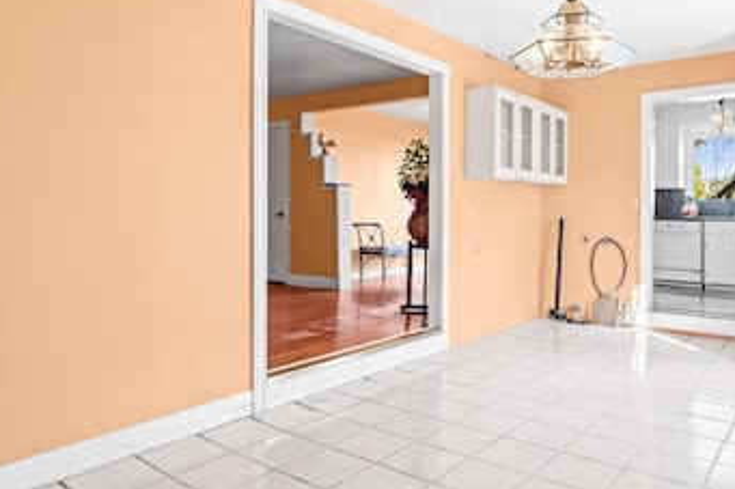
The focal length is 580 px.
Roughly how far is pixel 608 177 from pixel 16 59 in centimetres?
514

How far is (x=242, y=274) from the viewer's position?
3439 mm

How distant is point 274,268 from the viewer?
8795mm

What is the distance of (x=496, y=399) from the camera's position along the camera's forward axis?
3.68m

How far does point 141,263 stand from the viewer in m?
2.99

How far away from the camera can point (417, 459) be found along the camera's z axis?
2831 millimetres

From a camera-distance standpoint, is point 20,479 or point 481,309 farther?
point 481,309

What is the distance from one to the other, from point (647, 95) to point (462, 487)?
4.56 meters

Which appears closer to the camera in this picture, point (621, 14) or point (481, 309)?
point (621, 14)

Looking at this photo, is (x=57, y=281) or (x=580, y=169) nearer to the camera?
(x=57, y=281)

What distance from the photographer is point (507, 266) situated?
5765 millimetres

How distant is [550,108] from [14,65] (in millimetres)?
4676

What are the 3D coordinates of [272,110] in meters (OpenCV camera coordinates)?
(-1.32, -1.96, 8.48)

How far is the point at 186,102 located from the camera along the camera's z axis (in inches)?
123

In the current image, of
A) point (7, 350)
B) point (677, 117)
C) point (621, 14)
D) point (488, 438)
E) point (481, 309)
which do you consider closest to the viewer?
point (7, 350)

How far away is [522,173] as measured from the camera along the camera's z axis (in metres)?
5.38

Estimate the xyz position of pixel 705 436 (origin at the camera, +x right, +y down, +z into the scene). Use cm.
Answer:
(183, 102, 298)

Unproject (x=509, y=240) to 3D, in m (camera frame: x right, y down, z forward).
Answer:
(1.49, -0.05, 5.79)

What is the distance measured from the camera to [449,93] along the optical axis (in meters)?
4.96

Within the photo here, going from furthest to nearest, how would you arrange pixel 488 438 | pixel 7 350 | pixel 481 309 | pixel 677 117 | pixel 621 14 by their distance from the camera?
1. pixel 677 117
2. pixel 481 309
3. pixel 621 14
4. pixel 488 438
5. pixel 7 350

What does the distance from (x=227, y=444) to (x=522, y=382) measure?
79.3 inches

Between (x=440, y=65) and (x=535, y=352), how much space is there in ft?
8.46

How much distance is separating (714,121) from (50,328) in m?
7.35
